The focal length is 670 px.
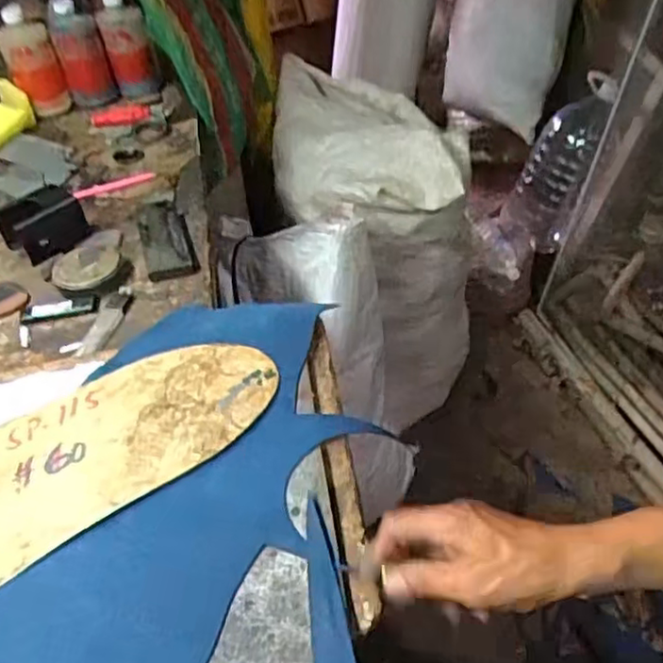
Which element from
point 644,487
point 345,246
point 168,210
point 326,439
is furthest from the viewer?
point 644,487

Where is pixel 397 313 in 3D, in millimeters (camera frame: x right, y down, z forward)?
(139, -36, 1401)

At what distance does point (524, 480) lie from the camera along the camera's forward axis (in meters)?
1.591

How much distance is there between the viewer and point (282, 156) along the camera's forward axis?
1.361 metres

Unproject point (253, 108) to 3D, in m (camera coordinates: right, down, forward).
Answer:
(-0.149, -0.427, 1.334)

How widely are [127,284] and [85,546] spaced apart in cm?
35.0

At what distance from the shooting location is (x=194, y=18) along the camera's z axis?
3.850 ft

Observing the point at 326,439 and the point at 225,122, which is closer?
the point at 326,439

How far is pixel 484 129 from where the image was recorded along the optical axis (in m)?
1.950

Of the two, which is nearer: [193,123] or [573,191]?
[193,123]

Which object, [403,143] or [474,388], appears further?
[474,388]

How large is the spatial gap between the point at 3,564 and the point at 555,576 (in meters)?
0.401

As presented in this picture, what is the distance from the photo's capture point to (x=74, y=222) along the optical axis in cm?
82.3

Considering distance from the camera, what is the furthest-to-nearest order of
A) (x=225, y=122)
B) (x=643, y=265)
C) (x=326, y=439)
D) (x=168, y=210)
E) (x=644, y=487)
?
1. (x=643, y=265)
2. (x=644, y=487)
3. (x=225, y=122)
4. (x=168, y=210)
5. (x=326, y=439)

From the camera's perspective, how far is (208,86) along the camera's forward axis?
1152 millimetres

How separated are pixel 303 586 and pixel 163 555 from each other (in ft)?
0.357

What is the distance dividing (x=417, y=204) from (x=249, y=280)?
32.9 centimetres

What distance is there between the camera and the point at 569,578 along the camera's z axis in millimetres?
383

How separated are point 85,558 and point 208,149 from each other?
0.800m

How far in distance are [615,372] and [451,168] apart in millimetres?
814

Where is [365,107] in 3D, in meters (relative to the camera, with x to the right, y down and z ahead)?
(0.071, -0.454, 1.395)

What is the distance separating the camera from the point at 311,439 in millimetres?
554

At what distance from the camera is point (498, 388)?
69.75 inches
